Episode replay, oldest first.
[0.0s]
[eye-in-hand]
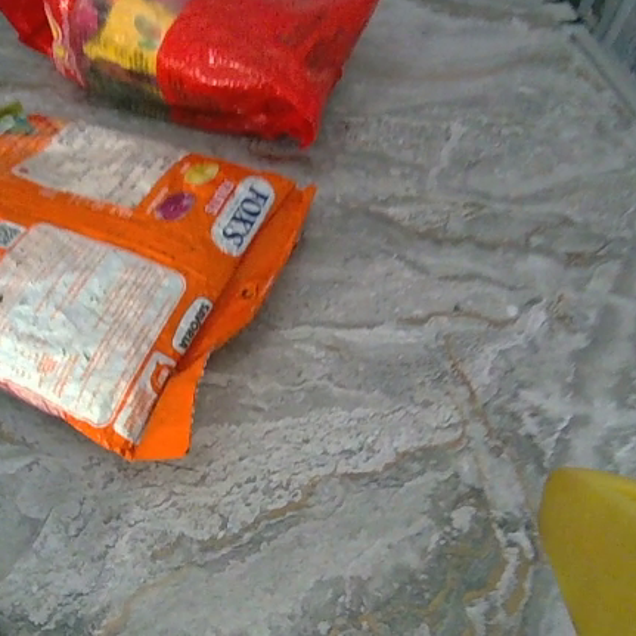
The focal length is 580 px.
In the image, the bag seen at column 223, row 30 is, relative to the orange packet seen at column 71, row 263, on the right.
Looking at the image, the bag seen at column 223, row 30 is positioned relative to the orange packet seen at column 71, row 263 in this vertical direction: up.
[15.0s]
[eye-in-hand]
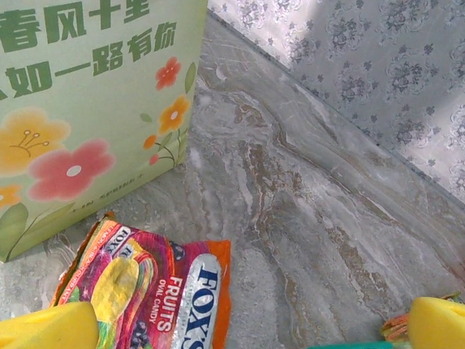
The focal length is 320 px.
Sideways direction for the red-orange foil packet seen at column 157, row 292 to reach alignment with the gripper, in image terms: right.
